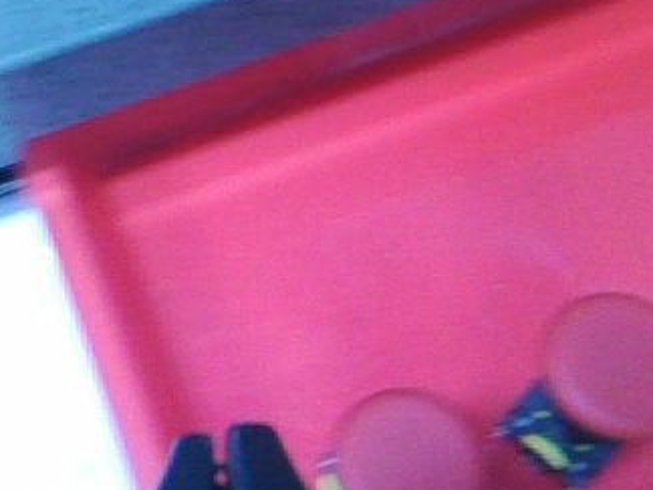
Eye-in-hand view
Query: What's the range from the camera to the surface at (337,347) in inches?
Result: That's 13.5 inches.
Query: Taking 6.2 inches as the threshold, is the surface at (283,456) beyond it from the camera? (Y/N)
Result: N
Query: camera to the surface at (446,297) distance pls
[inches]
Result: It's roughly 13.7 inches from the lens.
